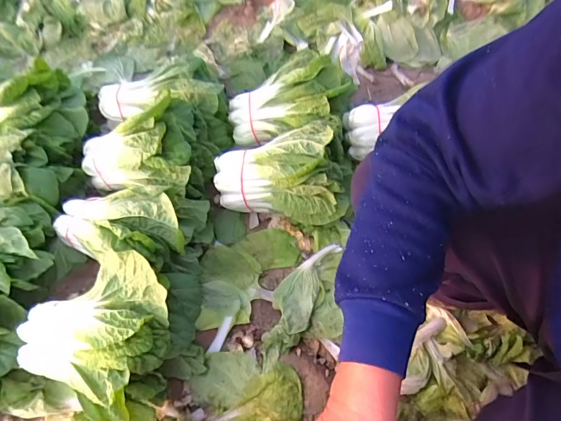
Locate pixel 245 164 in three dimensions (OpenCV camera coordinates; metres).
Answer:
(-0.067, -0.088, 0.768)

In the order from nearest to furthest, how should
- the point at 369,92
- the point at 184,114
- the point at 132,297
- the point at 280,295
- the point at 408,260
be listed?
the point at 408,260, the point at 132,297, the point at 280,295, the point at 184,114, the point at 369,92

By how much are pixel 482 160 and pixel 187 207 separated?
0.59m

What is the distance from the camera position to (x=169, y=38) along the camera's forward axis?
1.12 metres

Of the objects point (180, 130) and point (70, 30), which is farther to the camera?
point (70, 30)

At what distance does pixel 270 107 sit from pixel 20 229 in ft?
1.72

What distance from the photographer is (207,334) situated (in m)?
0.71

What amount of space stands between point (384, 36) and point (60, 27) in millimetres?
909

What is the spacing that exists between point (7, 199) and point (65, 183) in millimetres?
114

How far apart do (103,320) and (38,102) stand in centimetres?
51.5

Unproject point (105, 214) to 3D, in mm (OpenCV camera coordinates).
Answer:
(-314, 7, 715)

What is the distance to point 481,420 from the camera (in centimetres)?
40.7

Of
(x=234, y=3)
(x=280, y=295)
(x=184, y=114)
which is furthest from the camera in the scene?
(x=234, y=3)

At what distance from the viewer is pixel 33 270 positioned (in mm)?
710

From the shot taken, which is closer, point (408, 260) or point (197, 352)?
point (408, 260)

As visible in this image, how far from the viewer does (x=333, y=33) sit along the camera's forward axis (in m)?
1.02

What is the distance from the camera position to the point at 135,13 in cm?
113.0

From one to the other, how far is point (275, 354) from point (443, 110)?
1.646 ft

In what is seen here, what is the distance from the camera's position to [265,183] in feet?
2.44

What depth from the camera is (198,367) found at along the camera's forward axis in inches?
26.86

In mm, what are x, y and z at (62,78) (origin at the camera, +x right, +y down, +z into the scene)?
(-515, -313, 945)

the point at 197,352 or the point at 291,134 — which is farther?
the point at 291,134

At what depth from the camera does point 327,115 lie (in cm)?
79.8
